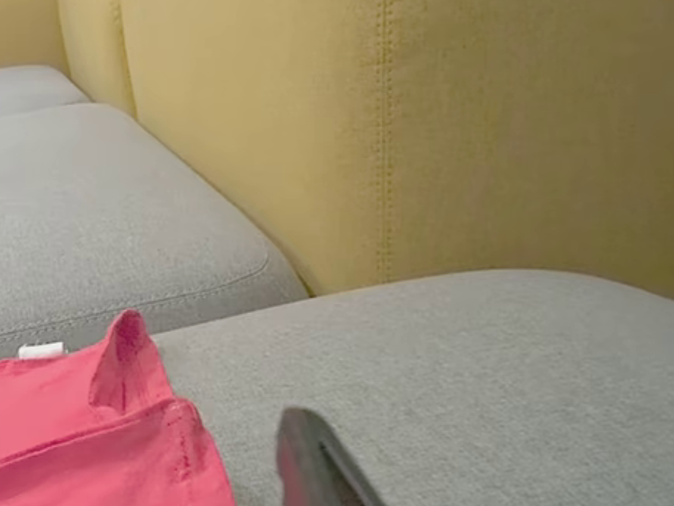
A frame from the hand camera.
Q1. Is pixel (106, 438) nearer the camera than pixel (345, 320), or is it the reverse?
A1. Pixel (106, 438)

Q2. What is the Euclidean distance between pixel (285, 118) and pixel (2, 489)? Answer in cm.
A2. Approx. 49.4 centimeters

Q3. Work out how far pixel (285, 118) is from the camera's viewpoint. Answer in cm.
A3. Approx. 67.3 centimeters

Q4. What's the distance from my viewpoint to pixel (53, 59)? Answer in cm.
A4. Approx. 253.4 centimeters

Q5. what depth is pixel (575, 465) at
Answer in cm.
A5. Approx. 28.7 centimeters

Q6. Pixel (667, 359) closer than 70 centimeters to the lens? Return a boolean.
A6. True

